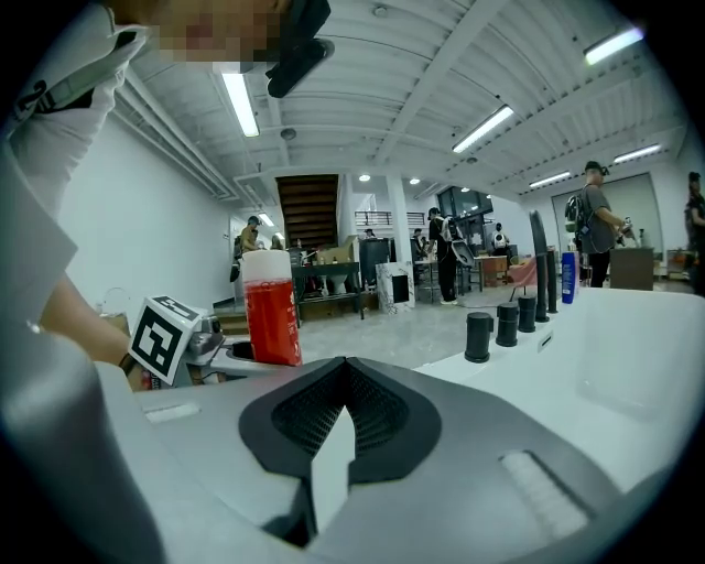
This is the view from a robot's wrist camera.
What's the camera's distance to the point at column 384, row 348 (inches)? Depth: 57.4 in.
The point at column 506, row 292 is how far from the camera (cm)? Estimated at 272.7 cm.
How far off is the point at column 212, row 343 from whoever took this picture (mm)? That's 159 mm.
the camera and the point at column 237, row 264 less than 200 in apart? yes
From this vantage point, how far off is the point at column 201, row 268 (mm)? The camera is 2282 mm from the point at column 201, row 268.
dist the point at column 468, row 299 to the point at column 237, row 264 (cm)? Best guess: 420.5 cm.
